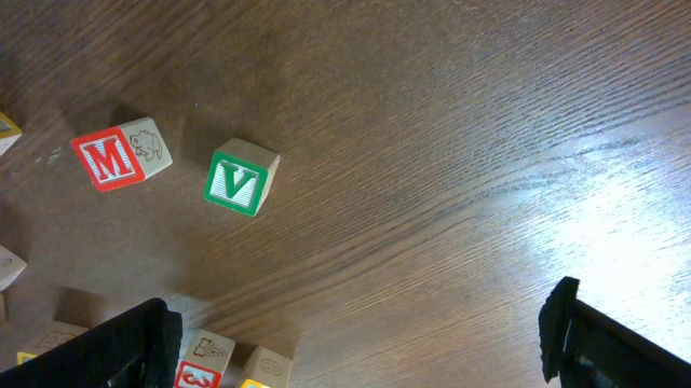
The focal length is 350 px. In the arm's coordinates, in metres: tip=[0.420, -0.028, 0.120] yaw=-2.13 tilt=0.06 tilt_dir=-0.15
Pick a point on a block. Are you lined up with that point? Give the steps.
Block: at (123, 154)
Going straight down, the gripper lands at: (348, 175)
Error right in the image ≈ -0.117 m
Error up in the image ≈ 0.020 m
Image right, in the arm's axes = (cos(yaw), sin(yaw)) = (cos(-2.13), sin(-2.13)) = (-0.531, -0.848)
Image up, in the arm's axes = (-sin(yaw), cos(yaw)) = (0.848, -0.531)
Move = error right * image right + error up * image up = -0.117 * (-0.531, -0.848) + 0.020 * (0.848, -0.531) = (0.079, 0.089) m
New position = tip + move = (0.420, -0.028) + (0.079, 0.089) = (0.499, 0.061) m
Distance to move = sqrt(0.079^2 + 0.089^2) = 0.119 m
Lined up (within 0.02 m)? 0.119 >= 0.02, so no
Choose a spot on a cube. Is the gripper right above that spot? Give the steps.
Cube: at (267, 366)
Going straight down, the gripper lands at: (348, 175)
Error right in the image ≈ -0.060 m
Error up in the image ≈ -0.146 m
Image right, in the arm's axes = (cos(yaw), sin(yaw)) = (cos(-2.13), sin(-2.13)) = (-0.531, -0.848)
Image up, in the arm's axes = (-sin(yaw), cos(yaw)) = (0.848, -0.531)
Move = error right * image right + error up * image up = -0.060 * (-0.531, -0.848) + (-0.146) * (0.848, -0.531) = (-0.092, 0.128) m
New position = tip + move = (0.420, -0.028) + (-0.092, 0.128) = (0.328, 0.100) m
Distance to move = sqrt((-0.092)^2 + 0.128^2) = 0.158 m
Lined up (within 0.02 m)? 0.158 >= 0.02, so no
